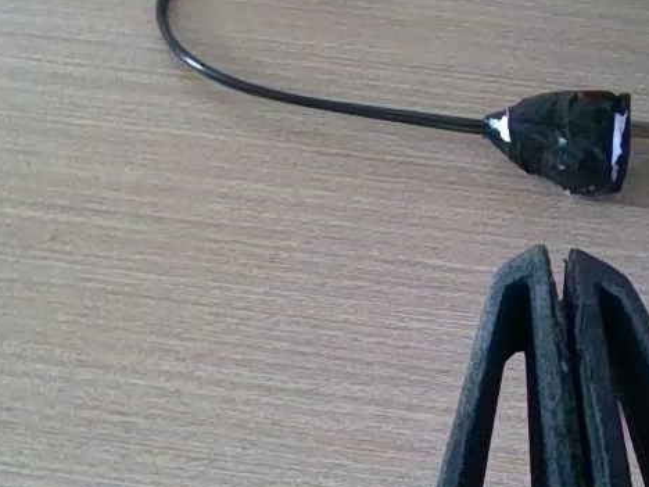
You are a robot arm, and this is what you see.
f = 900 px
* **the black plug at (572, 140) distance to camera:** 10.3 inches.
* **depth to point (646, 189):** 10.9 inches.
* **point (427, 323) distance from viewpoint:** 10.1 inches.
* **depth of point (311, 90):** 12.3 inches.
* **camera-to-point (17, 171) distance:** 11.9 inches.
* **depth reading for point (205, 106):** 12.3 inches.
